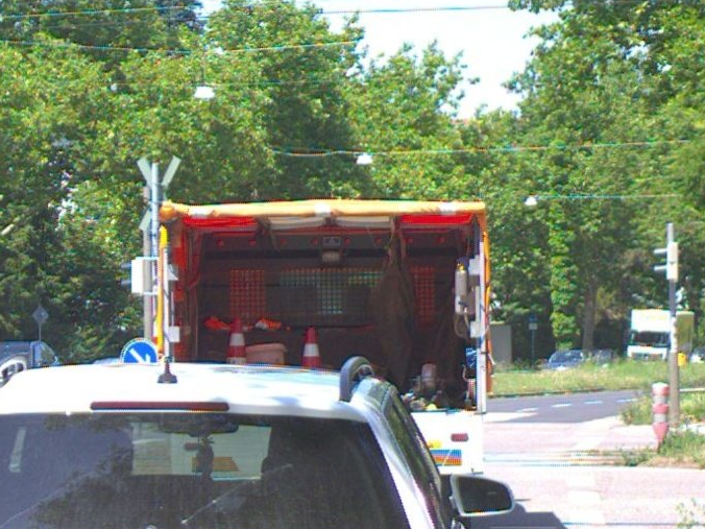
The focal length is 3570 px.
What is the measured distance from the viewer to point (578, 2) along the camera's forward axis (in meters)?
70.0

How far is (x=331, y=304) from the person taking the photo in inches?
1064

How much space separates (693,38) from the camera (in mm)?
71798

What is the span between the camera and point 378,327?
2701 centimetres

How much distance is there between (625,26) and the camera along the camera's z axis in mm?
68810

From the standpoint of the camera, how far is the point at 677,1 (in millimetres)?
68510
